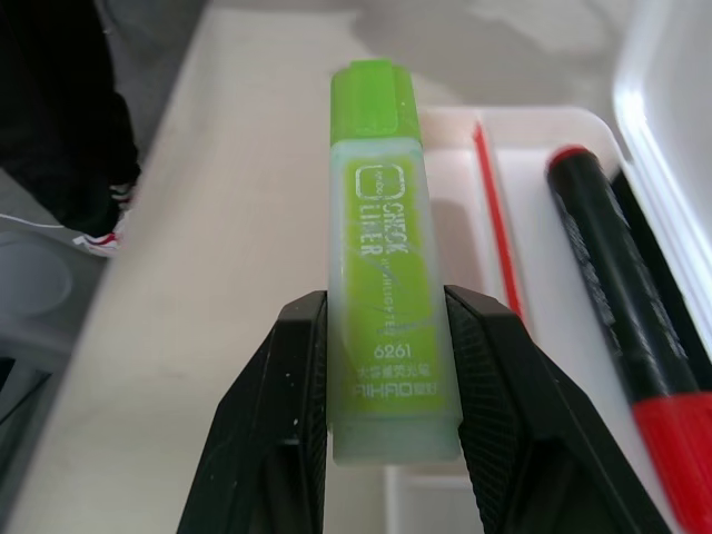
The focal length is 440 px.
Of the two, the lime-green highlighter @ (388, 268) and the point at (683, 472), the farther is the point at (683, 472).
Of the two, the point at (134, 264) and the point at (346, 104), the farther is the point at (134, 264).
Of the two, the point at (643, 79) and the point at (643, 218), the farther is the point at (643, 79).
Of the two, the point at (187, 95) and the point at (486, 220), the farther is the point at (187, 95).
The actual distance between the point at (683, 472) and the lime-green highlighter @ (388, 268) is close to 0.100 meters.
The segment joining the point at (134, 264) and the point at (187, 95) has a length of 0.096 meters.
